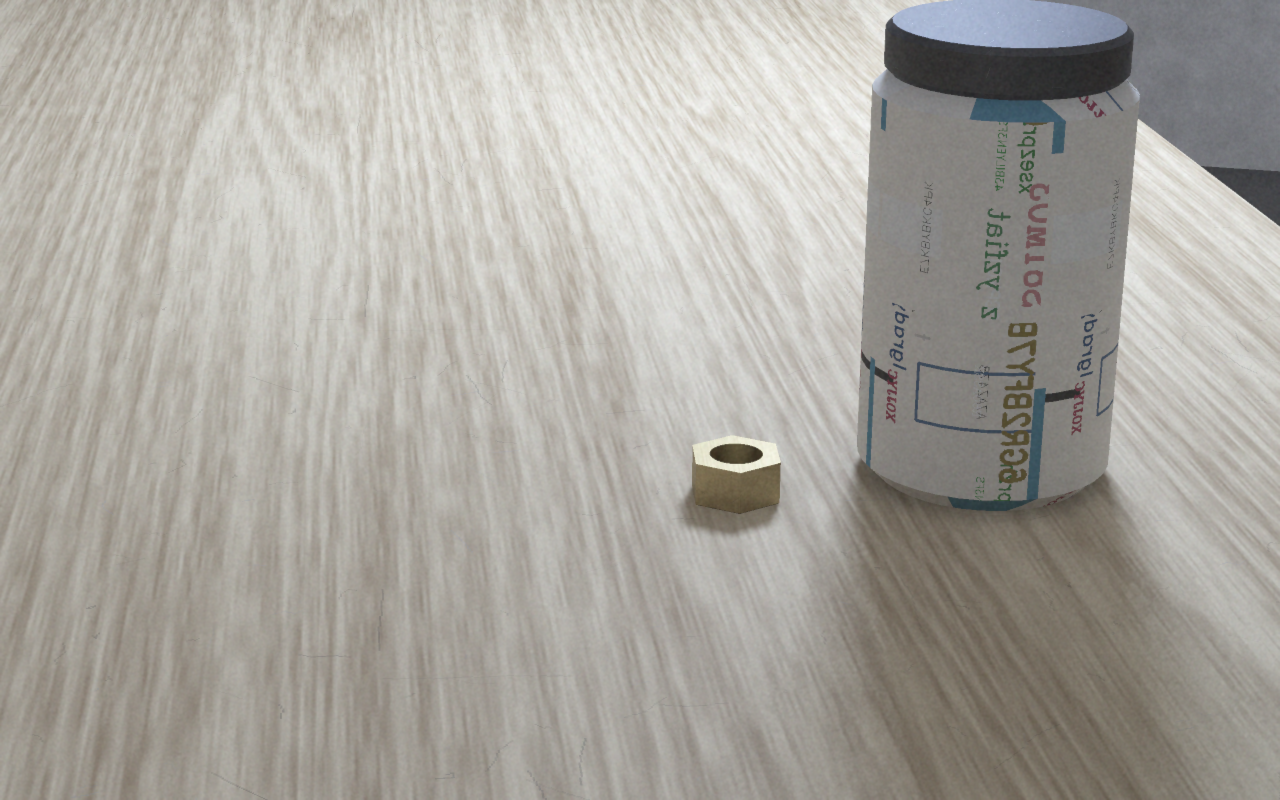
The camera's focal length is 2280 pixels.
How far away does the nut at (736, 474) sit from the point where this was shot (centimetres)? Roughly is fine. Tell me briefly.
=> Approximately 68 cm.
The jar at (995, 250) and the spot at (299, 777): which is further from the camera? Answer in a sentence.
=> It would be the jar at (995, 250).
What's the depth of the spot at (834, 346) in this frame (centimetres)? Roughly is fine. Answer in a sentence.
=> The spot at (834, 346) sits about 82 cm away.
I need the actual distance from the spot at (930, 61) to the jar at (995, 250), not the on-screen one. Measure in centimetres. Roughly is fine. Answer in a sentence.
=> That's roughly 6 cm.
